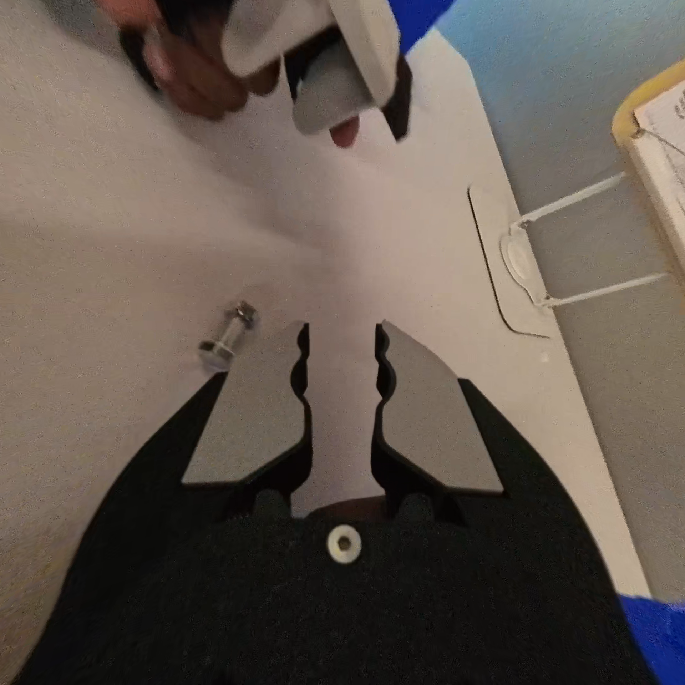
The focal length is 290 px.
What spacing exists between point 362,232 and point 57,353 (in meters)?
0.21

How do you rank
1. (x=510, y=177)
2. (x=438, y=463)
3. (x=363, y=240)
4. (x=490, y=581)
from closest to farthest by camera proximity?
(x=490, y=581)
(x=438, y=463)
(x=363, y=240)
(x=510, y=177)

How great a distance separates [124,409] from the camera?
0.394 feet

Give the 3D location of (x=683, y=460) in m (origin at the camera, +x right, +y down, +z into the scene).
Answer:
(0.445, 0.154, 0.375)

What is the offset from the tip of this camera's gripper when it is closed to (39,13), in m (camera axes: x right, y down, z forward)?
(-0.151, -0.154, 0.000)

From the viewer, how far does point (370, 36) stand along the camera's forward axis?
0.294 ft

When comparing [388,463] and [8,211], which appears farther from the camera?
[8,211]

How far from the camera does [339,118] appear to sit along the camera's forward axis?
0.463 ft

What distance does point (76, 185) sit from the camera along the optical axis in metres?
0.13

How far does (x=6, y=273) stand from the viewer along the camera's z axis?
0.11 metres

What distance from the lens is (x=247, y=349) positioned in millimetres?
157

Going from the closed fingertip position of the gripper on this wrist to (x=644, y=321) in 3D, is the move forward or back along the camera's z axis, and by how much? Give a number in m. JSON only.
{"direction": "forward", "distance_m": 0.259}

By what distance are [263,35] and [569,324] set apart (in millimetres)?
547

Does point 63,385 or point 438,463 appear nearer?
point 438,463

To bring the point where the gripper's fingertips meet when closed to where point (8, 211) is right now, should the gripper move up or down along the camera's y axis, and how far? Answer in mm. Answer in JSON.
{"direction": "up", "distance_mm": 42}

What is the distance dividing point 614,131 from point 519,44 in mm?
317

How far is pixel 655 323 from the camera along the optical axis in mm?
393

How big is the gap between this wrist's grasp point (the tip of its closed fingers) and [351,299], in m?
0.08

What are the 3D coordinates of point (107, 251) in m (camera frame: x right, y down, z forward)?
(-0.108, -0.042, 0.132)

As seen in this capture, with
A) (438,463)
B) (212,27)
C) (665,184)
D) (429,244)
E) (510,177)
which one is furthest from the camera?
(510,177)

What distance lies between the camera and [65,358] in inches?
4.48

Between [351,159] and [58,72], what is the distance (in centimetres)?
19.6

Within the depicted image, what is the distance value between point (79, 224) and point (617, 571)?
604 mm

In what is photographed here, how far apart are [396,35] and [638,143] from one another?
1.410ft

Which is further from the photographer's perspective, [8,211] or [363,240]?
[363,240]

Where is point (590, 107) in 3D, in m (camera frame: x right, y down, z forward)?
(0.387, -0.366, 0.448)

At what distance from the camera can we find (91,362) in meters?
0.12
